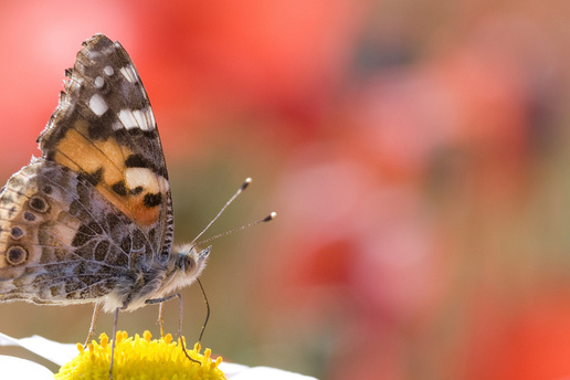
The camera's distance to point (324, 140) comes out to 26.8 centimeters.
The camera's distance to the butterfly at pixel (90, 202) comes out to 19.1 centimeters.
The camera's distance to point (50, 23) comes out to 25.4 centimeters.
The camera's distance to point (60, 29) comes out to 25.3 centimeters.
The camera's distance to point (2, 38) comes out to 23.9 centimeters.
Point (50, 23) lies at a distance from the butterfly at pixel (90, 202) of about 7.3 centimeters.
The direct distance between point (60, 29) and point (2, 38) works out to 1.7 centimeters.
